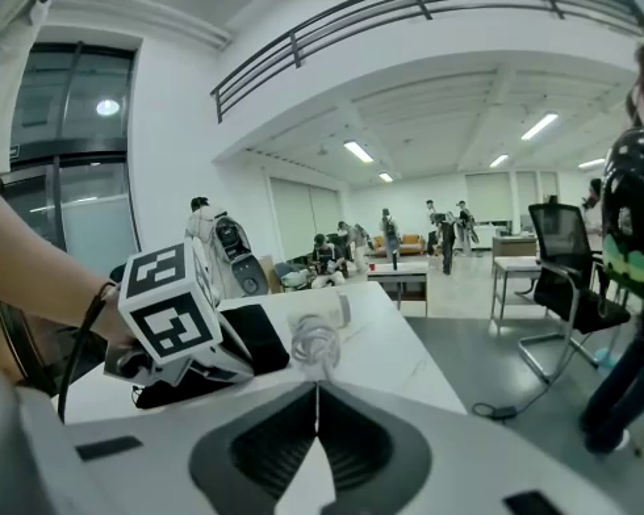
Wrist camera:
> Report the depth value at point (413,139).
~3.50m.
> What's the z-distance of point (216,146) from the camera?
~2.58m.
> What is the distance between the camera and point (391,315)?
~0.38m.
